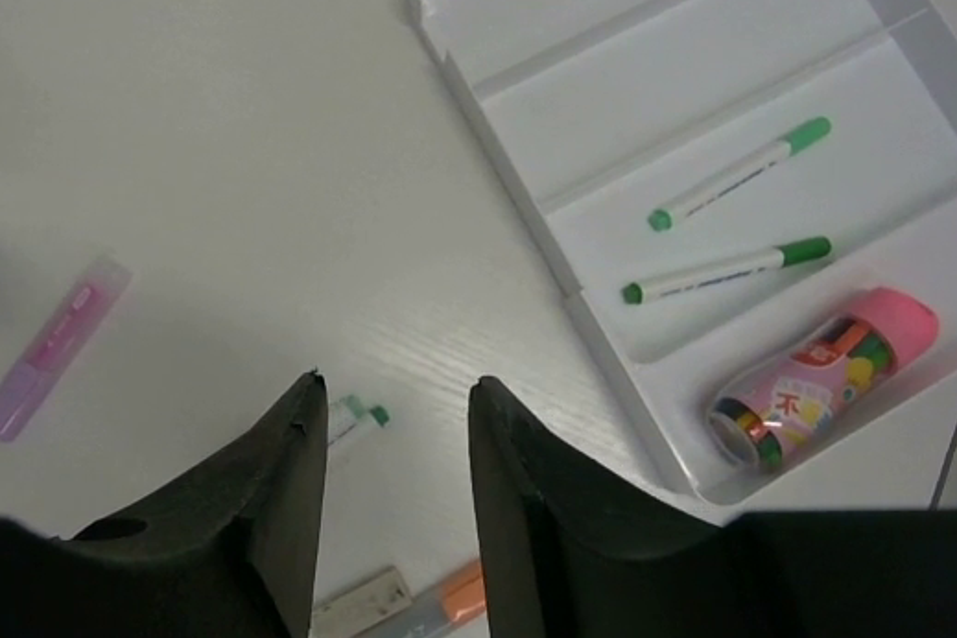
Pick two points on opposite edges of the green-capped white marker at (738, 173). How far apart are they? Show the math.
Real span ≈ 12.7 cm
Endpoints: (651, 225), (829, 121)
Span in pixels = √((829 - 651)² + (225 - 121)²) = 206 px
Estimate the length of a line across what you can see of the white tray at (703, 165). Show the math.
Real span ≈ 27.2 cm
Endpoints: (543, 251), (950, 35)
Span in pixels = √((950 - 543)² + (251 - 35)²) = 461 px
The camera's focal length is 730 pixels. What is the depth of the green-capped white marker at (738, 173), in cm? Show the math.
Depth = focal length × real span / span in pixels = 730 × 12.7 / 206 = 45.0 cm
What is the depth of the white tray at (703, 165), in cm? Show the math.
Depth = focal length × real span / span in pixels = 730 × 27.2 / 461 = 43.1 cm
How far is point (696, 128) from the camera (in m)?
0.430
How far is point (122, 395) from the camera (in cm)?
41.0
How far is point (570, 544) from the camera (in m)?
0.066
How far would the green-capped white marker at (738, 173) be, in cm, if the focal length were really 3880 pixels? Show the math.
Depth = focal length × real span / span in pixels = 3880 × 12.7 / 206 = 239.2 cm
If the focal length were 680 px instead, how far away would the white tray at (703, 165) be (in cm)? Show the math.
Depth = focal length × real span / span in pixels = 680 × 27.2 / 461 = 40.1 cm
